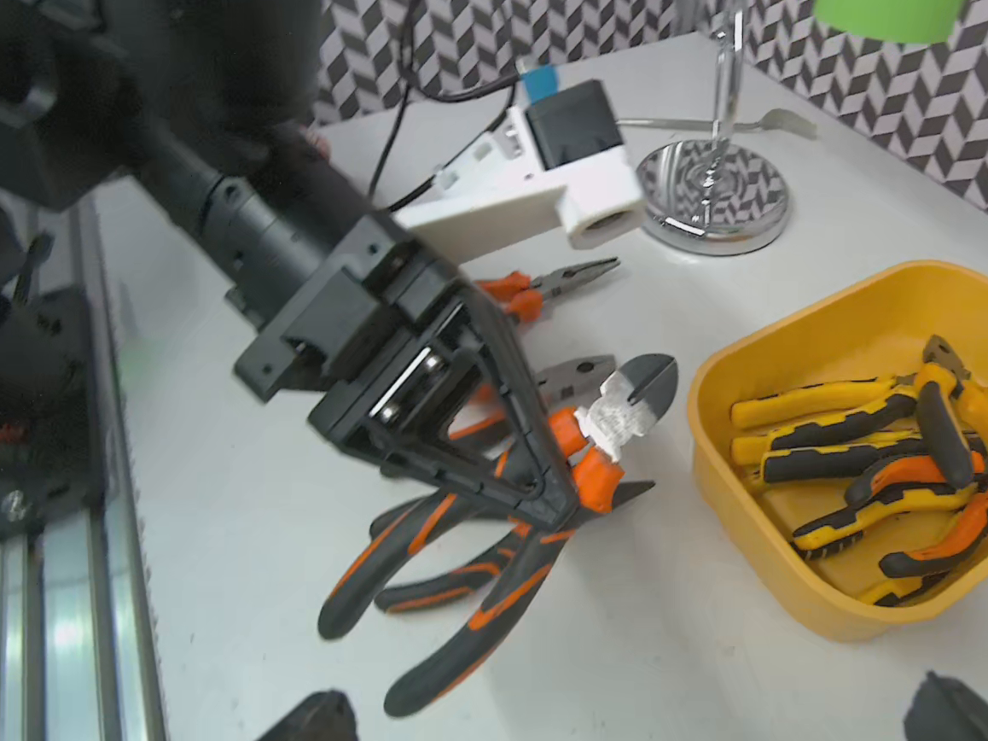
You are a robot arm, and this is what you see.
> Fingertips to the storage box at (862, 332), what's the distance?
38.7cm.
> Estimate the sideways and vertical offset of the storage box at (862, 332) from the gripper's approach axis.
Right 19.8cm, then down 7.4cm.
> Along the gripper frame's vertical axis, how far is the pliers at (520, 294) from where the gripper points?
Down 5.4cm.
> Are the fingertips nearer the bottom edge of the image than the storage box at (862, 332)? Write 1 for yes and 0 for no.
1.
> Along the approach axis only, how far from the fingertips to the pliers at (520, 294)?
34.3cm.
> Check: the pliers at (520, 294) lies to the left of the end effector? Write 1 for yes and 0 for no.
1
